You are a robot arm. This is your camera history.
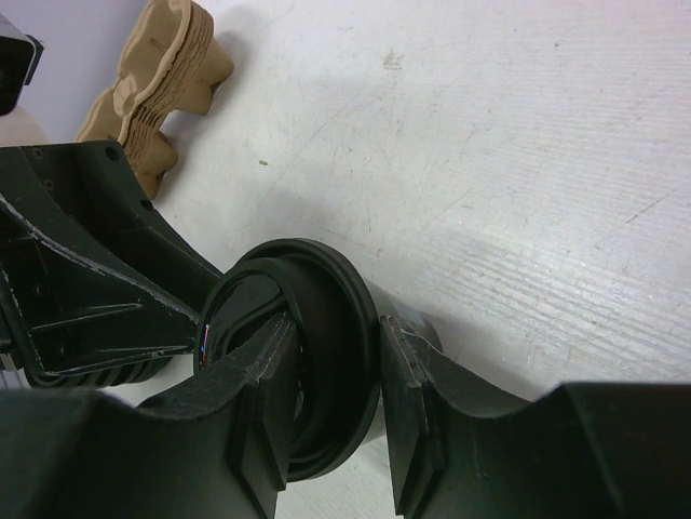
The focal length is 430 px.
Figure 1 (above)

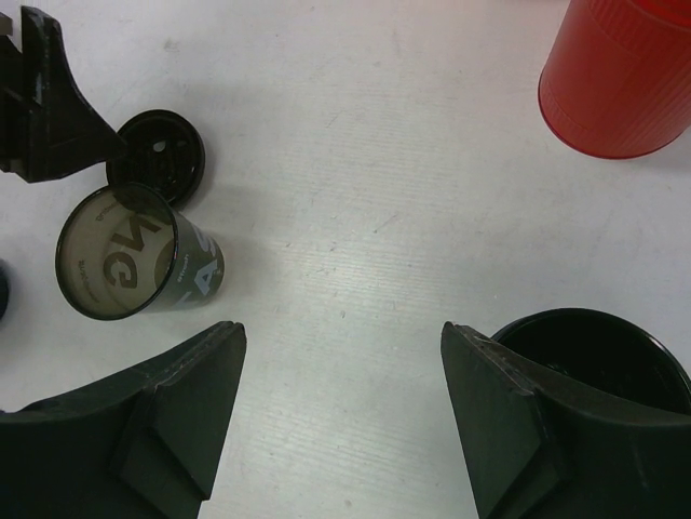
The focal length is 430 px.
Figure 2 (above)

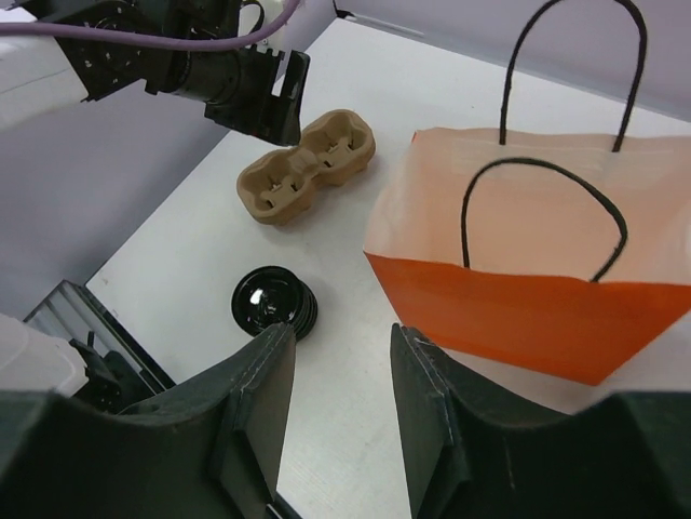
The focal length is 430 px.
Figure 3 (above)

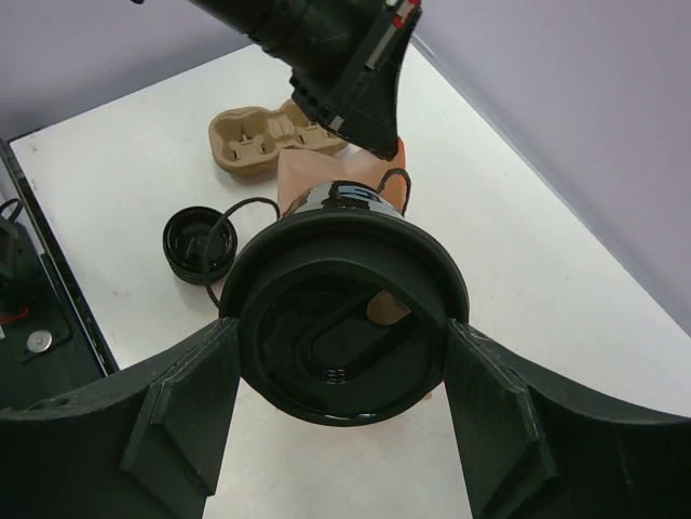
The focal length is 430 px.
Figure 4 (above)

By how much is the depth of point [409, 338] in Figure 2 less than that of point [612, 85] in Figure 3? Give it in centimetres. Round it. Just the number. 32
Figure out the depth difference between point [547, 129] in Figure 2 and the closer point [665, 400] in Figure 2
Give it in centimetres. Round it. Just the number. 14
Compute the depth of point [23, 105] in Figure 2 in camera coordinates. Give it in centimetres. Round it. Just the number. 25
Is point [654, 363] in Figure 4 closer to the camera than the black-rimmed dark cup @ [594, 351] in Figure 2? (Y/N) N
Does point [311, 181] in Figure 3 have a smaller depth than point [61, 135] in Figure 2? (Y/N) N
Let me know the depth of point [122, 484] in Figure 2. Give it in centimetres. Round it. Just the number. 7
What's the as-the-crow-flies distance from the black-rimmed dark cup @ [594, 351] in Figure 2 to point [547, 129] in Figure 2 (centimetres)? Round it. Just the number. 19
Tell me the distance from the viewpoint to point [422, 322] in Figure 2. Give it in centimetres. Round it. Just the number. 31
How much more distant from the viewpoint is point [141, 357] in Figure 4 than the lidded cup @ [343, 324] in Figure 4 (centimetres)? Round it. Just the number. 41
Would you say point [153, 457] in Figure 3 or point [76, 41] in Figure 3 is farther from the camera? point [76, 41] in Figure 3
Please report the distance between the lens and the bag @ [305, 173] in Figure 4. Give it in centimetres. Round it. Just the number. 34
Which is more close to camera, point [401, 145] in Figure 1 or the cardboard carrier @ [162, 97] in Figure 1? point [401, 145] in Figure 1
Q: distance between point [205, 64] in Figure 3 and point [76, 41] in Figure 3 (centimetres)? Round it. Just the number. 10
